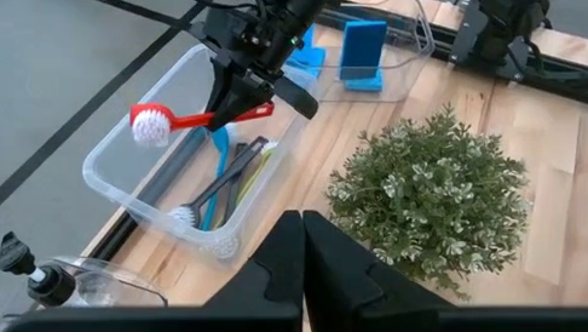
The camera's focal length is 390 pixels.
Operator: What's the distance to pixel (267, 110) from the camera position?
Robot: The camera is 0.512 m from pixel (267, 110).
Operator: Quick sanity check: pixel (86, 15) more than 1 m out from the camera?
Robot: yes
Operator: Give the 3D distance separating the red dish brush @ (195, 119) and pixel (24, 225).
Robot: Roughly 1.344 m in a straight line.
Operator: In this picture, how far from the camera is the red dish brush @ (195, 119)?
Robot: Somewhere near 0.428 m.
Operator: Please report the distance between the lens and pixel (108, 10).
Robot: 2.169 m from the camera.
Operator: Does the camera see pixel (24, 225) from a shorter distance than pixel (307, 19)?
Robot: no
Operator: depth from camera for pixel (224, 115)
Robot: Its depth is about 0.446 m.
